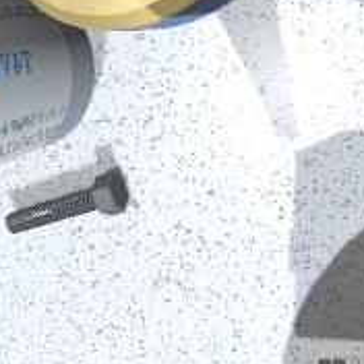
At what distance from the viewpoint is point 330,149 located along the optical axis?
158 millimetres

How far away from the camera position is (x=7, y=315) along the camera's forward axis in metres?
0.224

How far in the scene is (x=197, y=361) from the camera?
0.197m

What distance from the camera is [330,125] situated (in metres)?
0.156

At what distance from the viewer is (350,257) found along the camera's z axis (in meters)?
0.165
